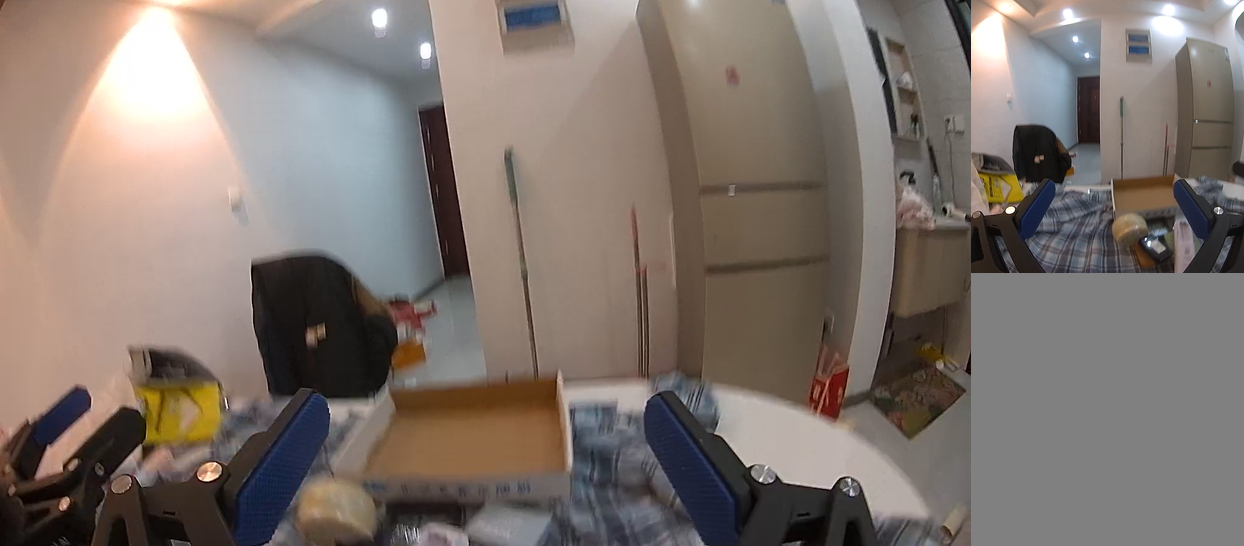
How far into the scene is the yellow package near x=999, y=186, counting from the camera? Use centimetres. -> approx. 38.7 cm
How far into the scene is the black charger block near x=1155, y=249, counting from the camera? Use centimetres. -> approx. 18.8 cm
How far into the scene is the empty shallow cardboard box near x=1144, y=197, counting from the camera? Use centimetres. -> approx. 42.0 cm
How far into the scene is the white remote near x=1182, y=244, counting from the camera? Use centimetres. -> approx. 18.0 cm
